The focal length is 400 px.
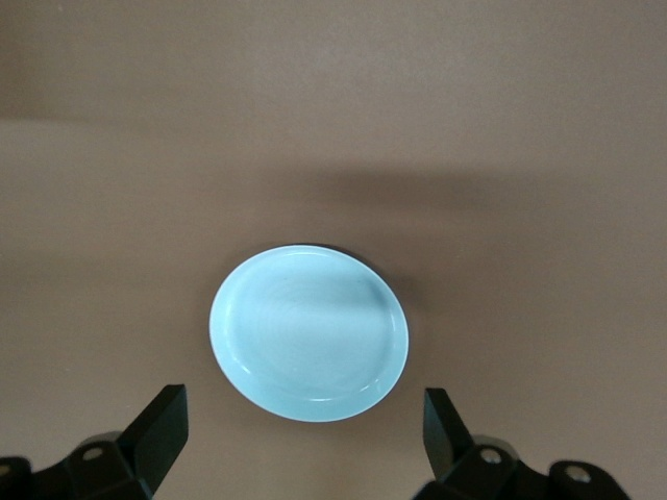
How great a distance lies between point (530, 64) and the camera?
29.6cm

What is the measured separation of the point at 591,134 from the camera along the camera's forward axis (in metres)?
0.31

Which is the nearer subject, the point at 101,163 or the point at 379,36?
the point at 379,36

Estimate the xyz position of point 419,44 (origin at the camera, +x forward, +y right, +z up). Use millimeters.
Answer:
(301, 63, 156)

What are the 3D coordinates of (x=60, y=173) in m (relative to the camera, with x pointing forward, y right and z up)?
(0.368, -0.254, 0.072)

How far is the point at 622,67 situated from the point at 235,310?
1.221ft

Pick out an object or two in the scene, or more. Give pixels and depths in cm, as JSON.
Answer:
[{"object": "pale blue plate", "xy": [309, 333], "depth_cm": 38.7}]

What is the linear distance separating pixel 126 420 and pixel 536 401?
43.7 cm

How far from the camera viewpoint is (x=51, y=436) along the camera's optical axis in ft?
1.55

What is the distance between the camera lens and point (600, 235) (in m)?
0.33

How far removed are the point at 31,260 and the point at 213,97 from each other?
0.26 m

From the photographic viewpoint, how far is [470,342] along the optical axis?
37.2 centimetres

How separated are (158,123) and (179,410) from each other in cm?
27.8

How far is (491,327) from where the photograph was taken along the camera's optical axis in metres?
0.36

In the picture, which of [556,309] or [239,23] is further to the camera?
[556,309]

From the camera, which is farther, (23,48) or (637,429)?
(637,429)

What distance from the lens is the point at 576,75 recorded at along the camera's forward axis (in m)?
0.29

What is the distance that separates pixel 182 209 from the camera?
0.37 meters
